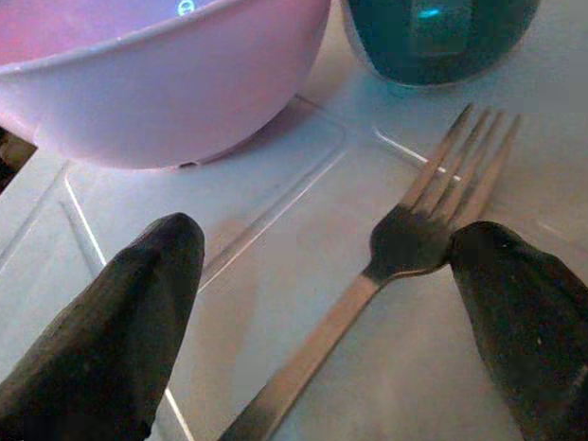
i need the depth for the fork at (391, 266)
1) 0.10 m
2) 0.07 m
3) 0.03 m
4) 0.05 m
1
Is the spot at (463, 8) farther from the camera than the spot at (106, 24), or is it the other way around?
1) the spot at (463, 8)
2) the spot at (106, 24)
2
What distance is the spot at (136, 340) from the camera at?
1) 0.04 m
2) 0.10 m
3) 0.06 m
3
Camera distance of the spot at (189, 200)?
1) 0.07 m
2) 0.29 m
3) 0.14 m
3
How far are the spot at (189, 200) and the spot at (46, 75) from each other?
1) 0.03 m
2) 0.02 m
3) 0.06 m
3
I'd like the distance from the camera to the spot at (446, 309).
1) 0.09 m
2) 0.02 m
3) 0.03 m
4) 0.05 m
1
